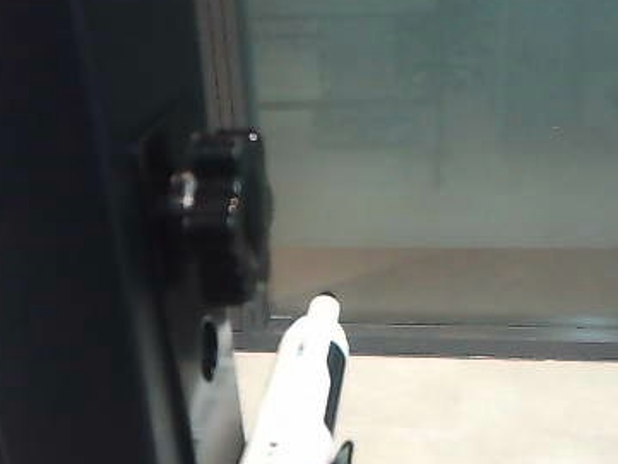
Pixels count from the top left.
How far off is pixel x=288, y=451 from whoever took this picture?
Close to 11.8 cm.
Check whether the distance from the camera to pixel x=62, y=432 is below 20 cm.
Yes.
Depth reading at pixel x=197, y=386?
Looks like 10.5 cm.
